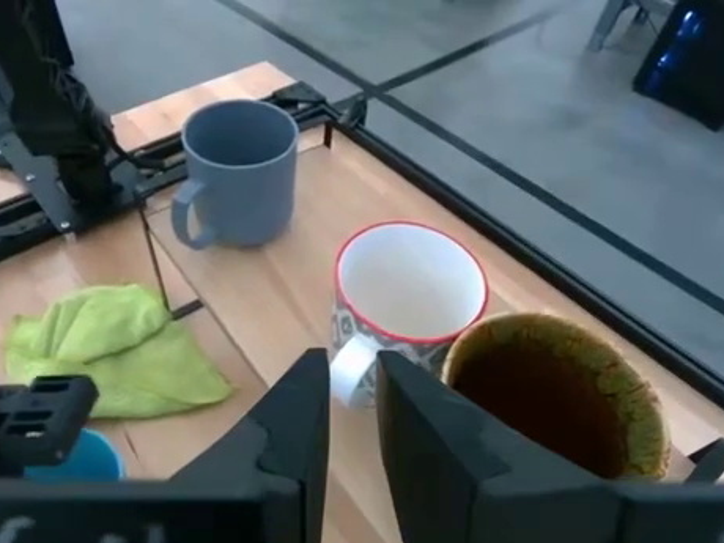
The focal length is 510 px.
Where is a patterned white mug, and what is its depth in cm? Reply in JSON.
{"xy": [410, 274], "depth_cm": 28.9}
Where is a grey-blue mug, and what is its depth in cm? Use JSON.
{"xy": [230, 213], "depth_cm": 39.0}
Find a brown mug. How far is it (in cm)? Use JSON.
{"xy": [542, 375], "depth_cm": 27.5}
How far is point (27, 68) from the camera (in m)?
0.46
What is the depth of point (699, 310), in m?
1.74
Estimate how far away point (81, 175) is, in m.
0.59
